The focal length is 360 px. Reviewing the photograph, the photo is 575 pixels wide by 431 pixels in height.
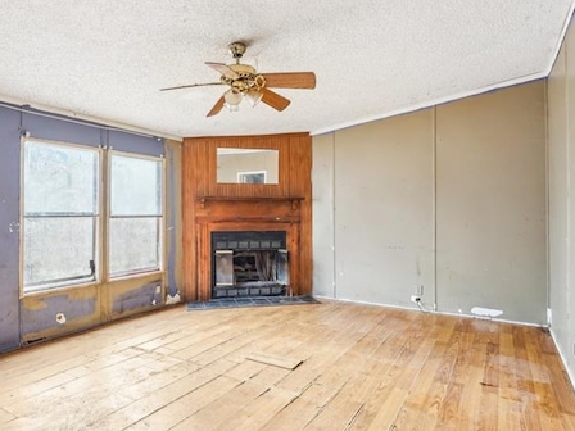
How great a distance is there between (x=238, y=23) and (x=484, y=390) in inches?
117

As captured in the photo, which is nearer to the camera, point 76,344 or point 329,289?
point 76,344

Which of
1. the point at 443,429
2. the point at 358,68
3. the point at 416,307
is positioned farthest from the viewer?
the point at 416,307

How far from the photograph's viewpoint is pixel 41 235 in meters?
3.60

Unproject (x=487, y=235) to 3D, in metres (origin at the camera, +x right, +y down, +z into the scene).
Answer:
(2.18, 0.22, 4.09)

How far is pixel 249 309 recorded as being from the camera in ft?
15.2

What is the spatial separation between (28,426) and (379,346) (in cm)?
273

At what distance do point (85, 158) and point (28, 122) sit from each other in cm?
68

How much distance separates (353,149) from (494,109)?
1674 millimetres

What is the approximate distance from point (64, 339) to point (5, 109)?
2354 mm

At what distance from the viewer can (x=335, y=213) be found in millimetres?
5201

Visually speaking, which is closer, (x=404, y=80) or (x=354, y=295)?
(x=404, y=80)

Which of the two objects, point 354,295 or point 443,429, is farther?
point 354,295

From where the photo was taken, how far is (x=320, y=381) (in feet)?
8.73

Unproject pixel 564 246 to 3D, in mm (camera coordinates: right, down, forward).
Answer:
(2086, 239, 2866)

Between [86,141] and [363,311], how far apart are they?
3.91 m

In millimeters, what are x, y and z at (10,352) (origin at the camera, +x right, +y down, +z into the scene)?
(-2613, 1291, 3219)

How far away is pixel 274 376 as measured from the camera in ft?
8.97

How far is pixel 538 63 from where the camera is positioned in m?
3.39

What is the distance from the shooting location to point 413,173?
4.56 metres

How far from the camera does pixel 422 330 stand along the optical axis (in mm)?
3846

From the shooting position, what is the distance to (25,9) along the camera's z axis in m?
1.97

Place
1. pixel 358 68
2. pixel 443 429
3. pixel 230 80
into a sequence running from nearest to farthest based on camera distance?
pixel 443 429 → pixel 230 80 → pixel 358 68
